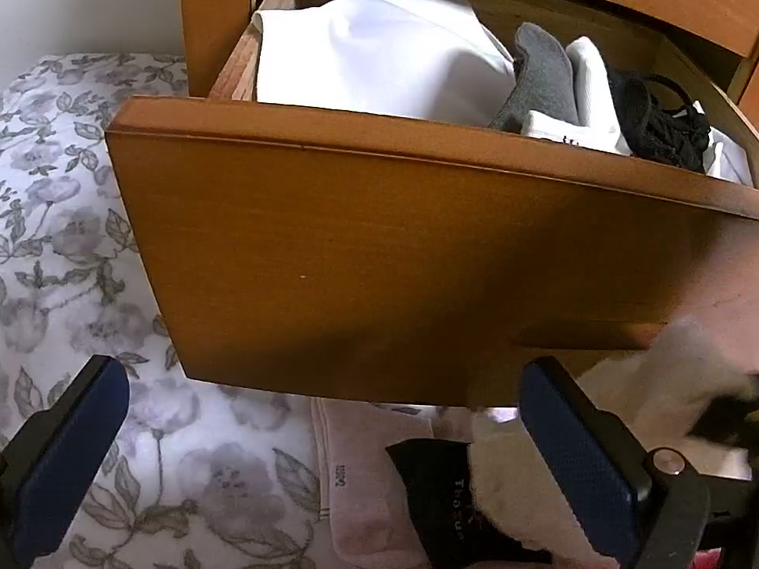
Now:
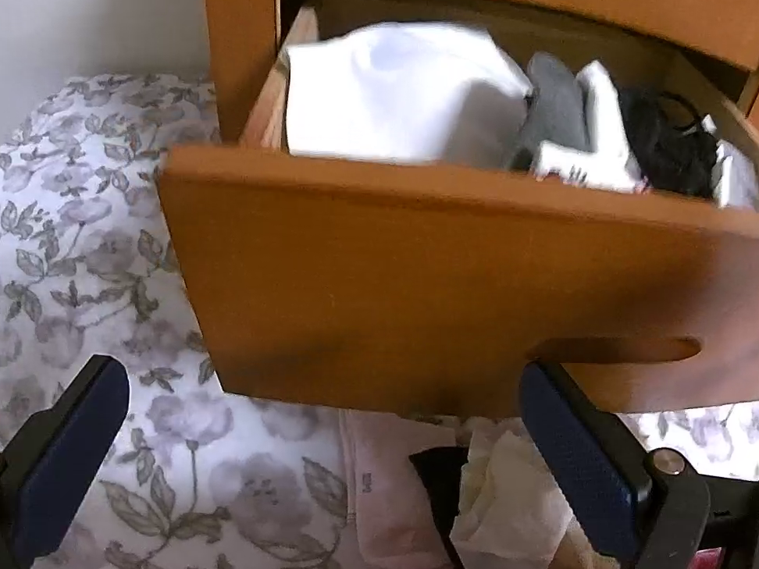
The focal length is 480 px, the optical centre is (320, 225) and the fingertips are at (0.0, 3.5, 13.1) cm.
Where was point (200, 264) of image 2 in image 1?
[155, 228]
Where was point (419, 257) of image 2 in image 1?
[397, 224]
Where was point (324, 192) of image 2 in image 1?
[291, 145]
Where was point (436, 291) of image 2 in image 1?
[414, 264]
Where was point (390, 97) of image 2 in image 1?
[369, 66]
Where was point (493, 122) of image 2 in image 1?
[478, 93]
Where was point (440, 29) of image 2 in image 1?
[423, 2]
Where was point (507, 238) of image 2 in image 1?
[495, 204]
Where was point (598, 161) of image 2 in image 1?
[589, 135]
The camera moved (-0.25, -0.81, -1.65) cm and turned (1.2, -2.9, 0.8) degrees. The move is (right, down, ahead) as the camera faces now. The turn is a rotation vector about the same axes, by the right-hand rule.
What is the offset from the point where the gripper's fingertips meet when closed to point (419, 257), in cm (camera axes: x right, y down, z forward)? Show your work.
Match in image 1: (397, 224)
Lens distortion: small
Corrected for the turn = (397, 224) rotated by (-1.2, 2.9, -0.8) degrees = (422, 233)
Parallax in y = 233 - 257 = -24 px
Pixels from centre = 233 - 225 = 8 px
Depth = (focal length * move down - pixels from centre * move ahead) / parallax = (480 * (-0.81) - 8 * (-1.65)) / (-24) = (-388.8 - (-13.2)) / (-24) = -375.6 / (-24) = 15.7 cm
Right of the camera = (x - centre x) * depth / focal length = (419 - 320) * 15.7 / 480 = 3.2 cm
Down from the camera = (y - centre y) * depth / focal length = (257 - 225) * 15.7 / 480 = 1.0 cm
Offset = (right, down, depth) - fingertips = (3.2, 1.0, 15.7) - (0.0, 3.5, 13.1) = (3.2, -2.5, 2.6) cm
Between the fingers? no
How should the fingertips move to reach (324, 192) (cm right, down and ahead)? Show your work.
Match in image 1: (291, 145)
Lens distortion: small
Corrected for the turn = (291, 145) rotated by (-1.2, 2.9, -0.8) degrees = (314, 156)
Parallax in y = 156 - 192 = -36 px
Pixels from centre = 156 - 225 = -69 px
Depth = (focal length * move down - pixels from centre * move ahead) / parallax = (480 * (-0.81) - (-69) * (-1.65)) / (-36) = (-388.8 - 113.85) / (-36) = -502.65 / (-36) = 14.0 cm
Right of the camera = (x - centre x) * depth / focal length = (324 - 320) * 14.0 / 480 = 0.1 cm
Down from the camera = (y - centre y) * depth / focal length = (192 - 225) * 14.0 / 480 = -1.0 cm
Offset = (right, down, depth) - fingertips = (0.1, -1.0, 14.0) - (0.0, 3.5, 13.1) = (0.1, -4.5, 0.9) cm
Between the fingers? no
